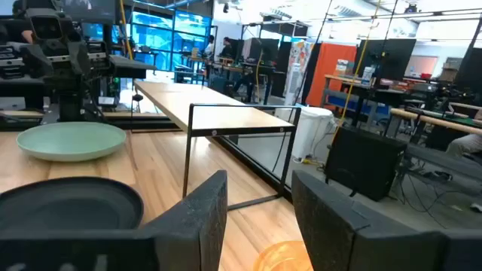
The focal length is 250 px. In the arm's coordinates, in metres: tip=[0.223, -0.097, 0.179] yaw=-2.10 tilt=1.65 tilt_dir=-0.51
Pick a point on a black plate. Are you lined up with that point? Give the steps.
Black plate: pixel (74, 202)
Spot straight below the gripper: below the image
Error right in the image ~ -0.232 m
Error up in the image ~ 0.218 m
Image right, in the arm's axes = (cos(yaw), sin(yaw)) = (cos(-2.10), sin(-2.10)) = (-0.505, -0.863)
Image up, in the arm's axes = (-sin(yaw), cos(yaw)) = (0.863, -0.505)
Move = error right * image right + error up * image up = -0.232 * (-0.505, -0.863) + 0.218 * (0.863, -0.505) = (0.305, 0.090) m
New position = tip + move = (0.223, -0.097) + (0.305, 0.090) = (0.528, -0.007) m
Length of the move = sqrt(0.305**2 + 0.090**2) = 0.318 m
Lined up (within 0.02 m)? 0.318 >= 0.02, so no
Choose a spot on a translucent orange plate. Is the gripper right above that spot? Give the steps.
Translucent orange plate: pixel (285, 257)
Spot straight below the gripper: below the image
Error right in the image ~ 0.081 m
Error up in the image ~ 0.174 m
Image right, in the arm's axes = (cos(yaw), sin(yaw)) = (cos(-2.10), sin(-2.10)) = (-0.505, -0.863)
Image up, in the arm's axes = (-sin(yaw), cos(yaw)) = (0.863, -0.505)
Move = error right * image right + error up * image up = 0.081 * (-0.505, -0.863) + 0.174 * (0.863, -0.505) = (0.109, -0.158) m
New position = tip + move = (0.223, -0.097) + (0.109, -0.158) = (0.332, -0.255) m
Length of the move = sqrt(0.109**2 + (-0.158)**2) = 0.192 m
Lined up (within 0.02 m)? 0.192 >= 0.02, so no
